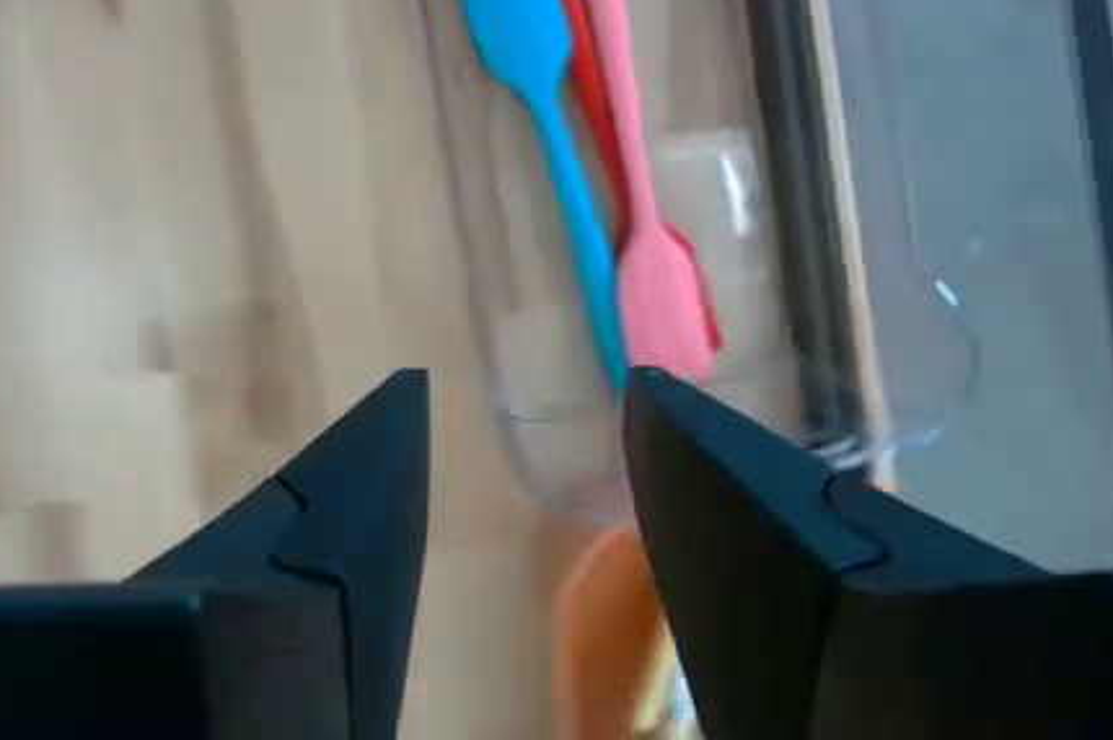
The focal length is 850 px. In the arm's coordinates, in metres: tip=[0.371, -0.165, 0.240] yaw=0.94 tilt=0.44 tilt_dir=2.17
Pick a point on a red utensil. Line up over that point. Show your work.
Red utensil: at (578, 55)
Where the gripper would land: (400, 345)
Gap right in the picture ≈ 0.075 m
Gap up in the picture ≈ 0.125 m
Picture right, in the arm's axes = (cos(yaw), sin(yaw)) = (cos(0.94), sin(0.94)) = (0.590, 0.808)
Picture up, in the arm's axes = (-sin(yaw), cos(yaw)) = (-0.808, 0.590)
Move = gap right × picture right + gap up × picture up = 0.075 × (0.590, 0.808) + 0.125 × (-0.808, 0.590) = (-0.057, 0.134) m
New position = tip + move = (0.371, -0.165) + (-0.057, 0.134) = (0.314, -0.031) m
Distance to move = √((-0.057)² + 0.134²) = 0.146 m
Already lined up (within 0.02 m)? 0.146 ≥ 0.02, so no
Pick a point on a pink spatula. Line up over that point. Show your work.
Pink spatula: at (638, 197)
Where the gripper would land: (400, 345)
Gap right in the picture ≈ 0.101 m
Gap up in the picture ≈ 0.064 m
Picture right, in the arm's axes = (cos(yaw), sin(yaw)) = (cos(0.94), sin(0.94)) = (0.590, 0.808)
Picture up, in the arm's axes = (-sin(yaw), cos(yaw)) = (-0.808, 0.590)
Move = gap right × picture right + gap up × picture up = 0.101 × (0.590, 0.808) + 0.064 × (-0.808, 0.590) = (0.008, 0.119) m
New position = tip + move = (0.371, -0.165) + (0.008, 0.119) = (0.379, -0.046) m
Distance to move = √(0.008² + 0.119²) = 0.119 m
Already lined up (within 0.02 m)? 0.119 ≥ 0.02, so no
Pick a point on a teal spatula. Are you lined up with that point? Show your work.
Teal spatula: at (539, 97)
Where the gripper would land: (400, 345)
Gap right in the picture ≈ 0.057 m
Gap up in the picture ≈ 0.106 m
Picture right, in the arm's axes = (cos(yaw), sin(yaw)) = (cos(0.94), sin(0.94)) = (0.590, 0.808)
Picture up, in the arm's axes = (-sin(yaw), cos(yaw)) = (-0.808, 0.590)
Move = gap right × picture right + gap up × picture up = 0.057 × (0.590, 0.808) + 0.106 × (-0.808, 0.590) = (-0.052, 0.109) m
New position = tip + move = (0.371, -0.165) + (-0.052, 0.109) = (0.319, -0.056) m
Distance to move = √((-0.052)² + 0.109²) = 0.121 m
Lined up (within 0.02 m)? 0.121 ≥ 0.02, so no
